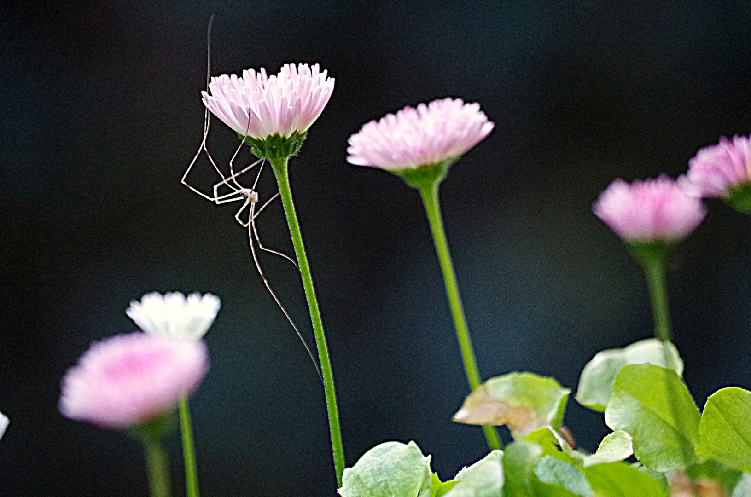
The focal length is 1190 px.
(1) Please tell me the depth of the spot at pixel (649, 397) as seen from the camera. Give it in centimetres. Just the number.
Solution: 28.7
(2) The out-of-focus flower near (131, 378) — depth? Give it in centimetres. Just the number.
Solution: 22.8
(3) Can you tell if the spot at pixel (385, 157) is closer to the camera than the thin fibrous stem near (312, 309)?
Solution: No.
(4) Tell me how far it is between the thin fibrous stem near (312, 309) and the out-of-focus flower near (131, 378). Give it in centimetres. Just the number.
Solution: 6.6
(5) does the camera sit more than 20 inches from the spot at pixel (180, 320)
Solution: No.
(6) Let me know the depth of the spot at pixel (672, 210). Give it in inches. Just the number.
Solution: 12.4
